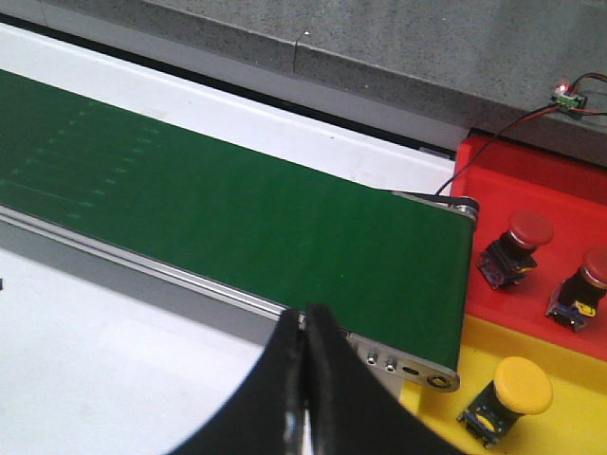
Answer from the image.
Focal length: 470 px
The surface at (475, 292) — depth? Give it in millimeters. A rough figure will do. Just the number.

444

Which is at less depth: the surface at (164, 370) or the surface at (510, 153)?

surface at (164, 370)

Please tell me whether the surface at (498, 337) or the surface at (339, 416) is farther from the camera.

surface at (498, 337)

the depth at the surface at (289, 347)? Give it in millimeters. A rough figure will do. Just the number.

91

